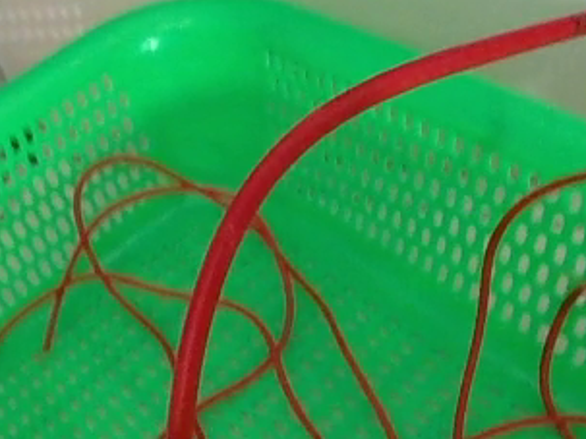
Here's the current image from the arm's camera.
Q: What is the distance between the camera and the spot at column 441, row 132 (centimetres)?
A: It's about 28.3 centimetres away.
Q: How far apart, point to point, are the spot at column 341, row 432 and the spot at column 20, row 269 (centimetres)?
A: 15.9 centimetres or so.
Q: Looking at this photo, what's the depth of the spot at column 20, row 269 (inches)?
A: Depth: 13.2 inches.
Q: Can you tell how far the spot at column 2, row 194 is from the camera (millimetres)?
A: Depth: 317 millimetres.
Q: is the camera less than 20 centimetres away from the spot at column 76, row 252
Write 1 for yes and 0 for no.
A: 0
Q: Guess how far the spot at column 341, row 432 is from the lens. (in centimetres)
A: The spot at column 341, row 432 sits about 29.4 centimetres away.
